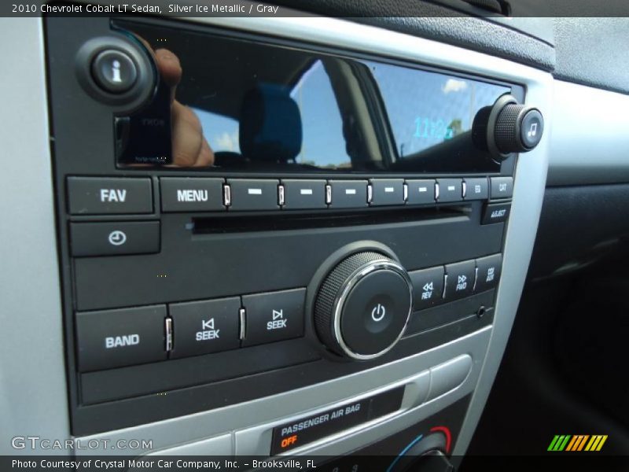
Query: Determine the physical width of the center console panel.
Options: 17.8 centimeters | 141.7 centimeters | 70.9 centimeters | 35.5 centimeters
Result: 17.8 centimeters
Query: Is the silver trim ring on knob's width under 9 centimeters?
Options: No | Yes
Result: Yes
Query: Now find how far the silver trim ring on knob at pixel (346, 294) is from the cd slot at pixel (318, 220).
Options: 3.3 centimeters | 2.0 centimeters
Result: 3.3 centimeters
